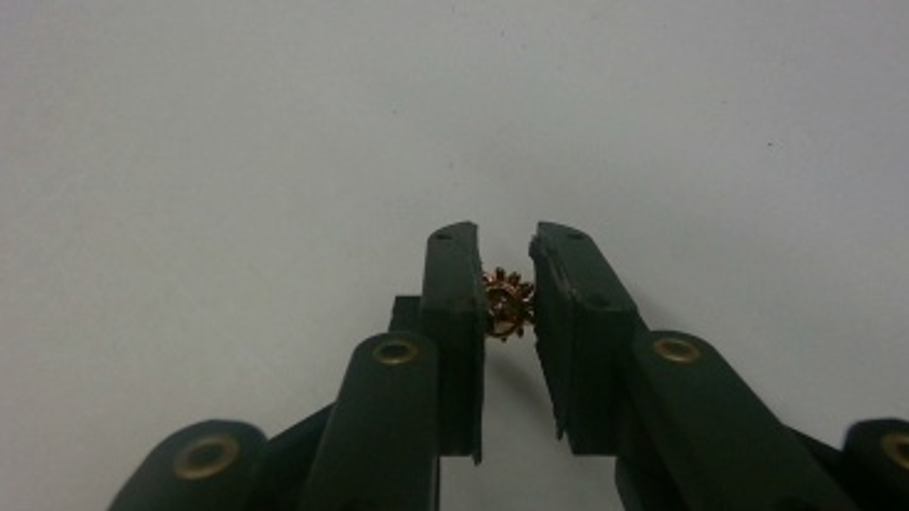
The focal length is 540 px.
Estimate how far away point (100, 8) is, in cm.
19.6
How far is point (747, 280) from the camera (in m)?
0.132
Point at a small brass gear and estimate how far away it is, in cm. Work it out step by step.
Pixel: (505, 302)
Edge pixels: (507, 271), (513, 333)
Size in pixels = sqrt((513 - 507)^2 + (333 - 271)^2) = 62 px
Actual size ≈ 1.2 cm
Depth = focal length * actual size / size in pixels = 540 * 1.2 / 62 = 10.5 cm
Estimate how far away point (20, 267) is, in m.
0.148
